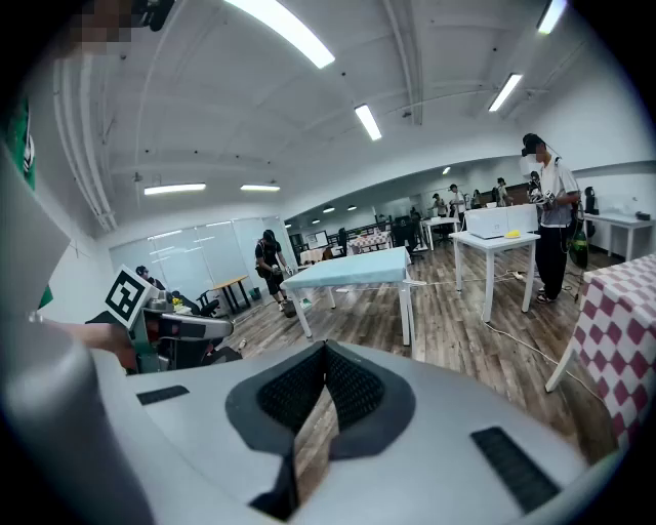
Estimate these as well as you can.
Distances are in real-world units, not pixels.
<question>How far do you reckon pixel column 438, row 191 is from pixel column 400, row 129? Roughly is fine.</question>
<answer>about 255 centimetres</answer>
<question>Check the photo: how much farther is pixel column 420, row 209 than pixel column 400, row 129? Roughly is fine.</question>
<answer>about 184 centimetres</answer>
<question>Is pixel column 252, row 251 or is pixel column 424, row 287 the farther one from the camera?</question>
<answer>pixel column 252, row 251</answer>
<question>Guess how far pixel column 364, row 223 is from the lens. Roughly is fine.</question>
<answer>about 595 centimetres</answer>
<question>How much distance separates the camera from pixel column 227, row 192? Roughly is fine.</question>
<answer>about 377 centimetres</answer>
